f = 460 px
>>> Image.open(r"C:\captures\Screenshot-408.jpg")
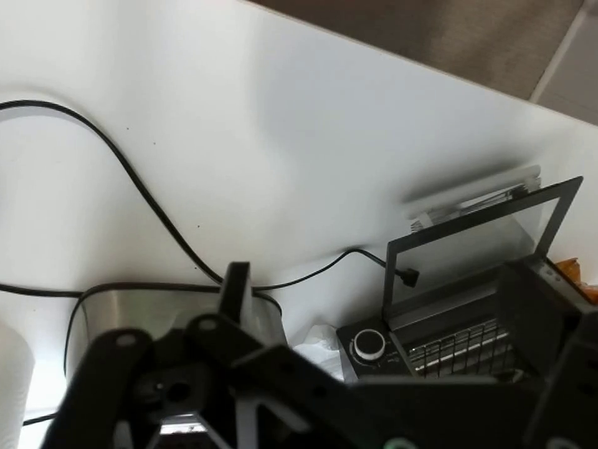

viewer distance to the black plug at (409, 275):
0.64 m
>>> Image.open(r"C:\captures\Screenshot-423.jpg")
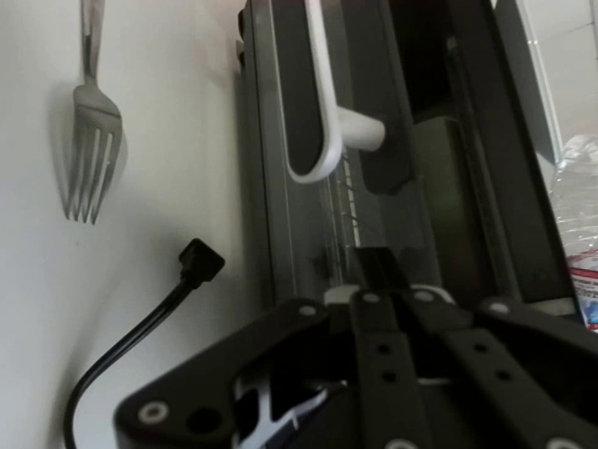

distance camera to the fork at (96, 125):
0.24 m
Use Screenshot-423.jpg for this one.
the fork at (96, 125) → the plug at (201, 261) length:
0.09 m
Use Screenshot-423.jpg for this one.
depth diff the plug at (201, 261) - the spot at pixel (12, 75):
0.05 m
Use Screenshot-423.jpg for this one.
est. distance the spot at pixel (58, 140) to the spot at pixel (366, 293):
0.18 m
